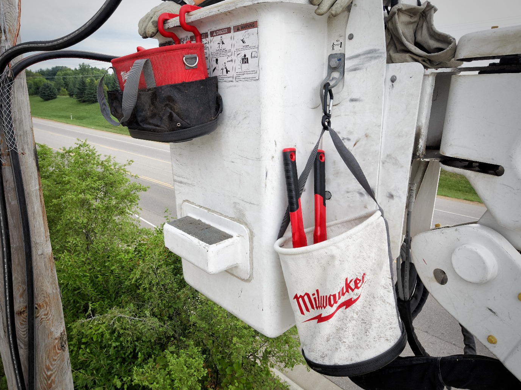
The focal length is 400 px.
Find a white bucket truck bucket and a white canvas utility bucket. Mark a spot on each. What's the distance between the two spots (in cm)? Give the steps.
White bucket truck bucket: pixel (276, 119), depth ≈ 121.8 cm
White canvas utility bucket: pixel (344, 290), depth ≈ 116.6 cm
Difference in the image plane ≈ 54.8 cm
Depth difference = 121.8 − 116.6 = 5.2 cm
Total distance = √(difference in the image plane² + depth difference²) = √(54.8² + 5.2²) = 55.0 cm
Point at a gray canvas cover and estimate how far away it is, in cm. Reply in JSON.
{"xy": [418, 37], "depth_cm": 118.4}
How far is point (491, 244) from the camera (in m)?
1.132
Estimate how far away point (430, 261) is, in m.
1.276
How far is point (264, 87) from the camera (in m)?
1.190
